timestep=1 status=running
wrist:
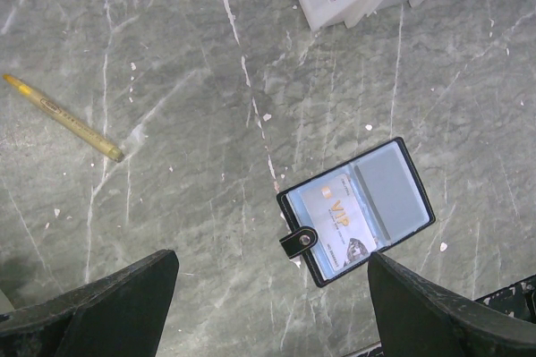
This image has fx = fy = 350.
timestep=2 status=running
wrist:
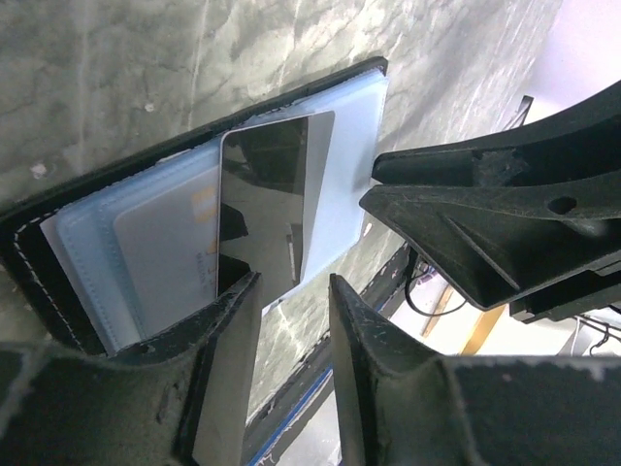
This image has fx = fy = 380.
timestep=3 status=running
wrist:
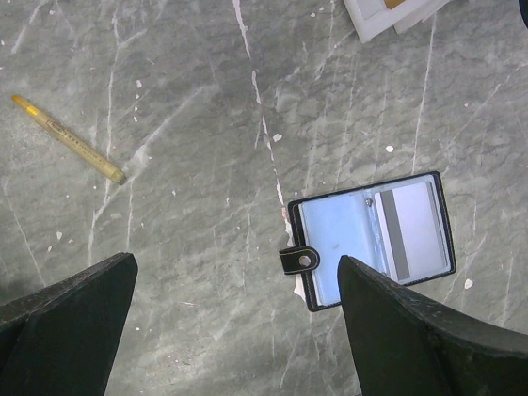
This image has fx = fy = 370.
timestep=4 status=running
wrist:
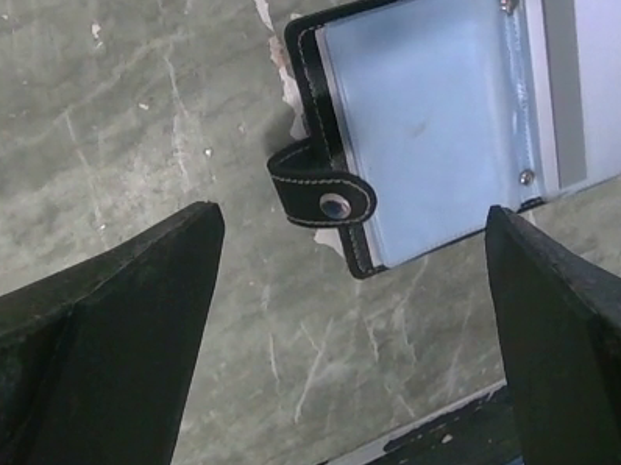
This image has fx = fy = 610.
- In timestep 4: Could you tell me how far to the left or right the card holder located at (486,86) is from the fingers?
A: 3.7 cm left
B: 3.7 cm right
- B
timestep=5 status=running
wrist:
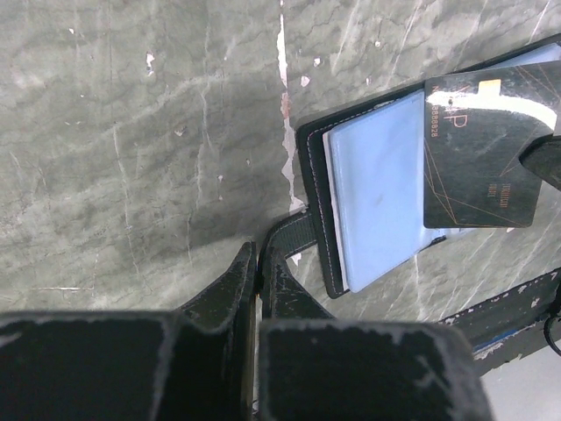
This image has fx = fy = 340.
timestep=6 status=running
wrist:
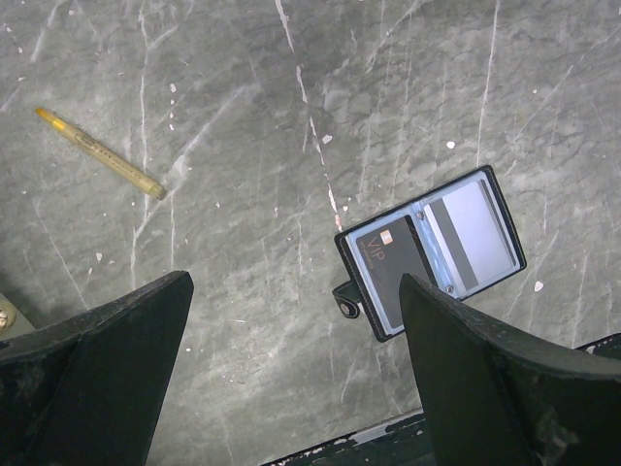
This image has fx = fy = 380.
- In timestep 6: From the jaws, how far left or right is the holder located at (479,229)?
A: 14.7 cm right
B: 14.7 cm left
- A
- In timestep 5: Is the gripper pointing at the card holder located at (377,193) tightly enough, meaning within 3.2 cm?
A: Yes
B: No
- B
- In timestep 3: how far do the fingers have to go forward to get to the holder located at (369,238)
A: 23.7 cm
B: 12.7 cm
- B
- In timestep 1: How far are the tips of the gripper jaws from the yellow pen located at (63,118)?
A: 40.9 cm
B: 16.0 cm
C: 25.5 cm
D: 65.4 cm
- C
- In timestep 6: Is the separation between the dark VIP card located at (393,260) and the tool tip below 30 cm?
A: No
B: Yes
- B
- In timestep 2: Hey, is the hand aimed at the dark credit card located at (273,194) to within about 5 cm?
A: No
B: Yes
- B
